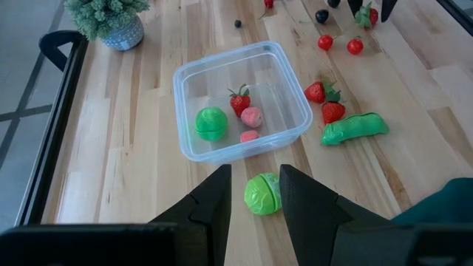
**To slide the green ball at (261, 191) horizontally in the image until it touches the green pod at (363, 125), which way does the green ball move, left or right?**
right

**If the green pod and the strawberry at (240, 100) are sorted by x with reverse=False, which ends up last, the green pod or the strawberry at (240, 100)?**
the green pod

**Suppose the picture is drawn on a screen starting at its bottom row. Which shows up first, the strawberry at (240, 100) or the green ball?**
the green ball

**Scanning the photo bottom row first and moving up, which gets encountered later, the green ball or the strawberry at (240, 100)?**
the strawberry

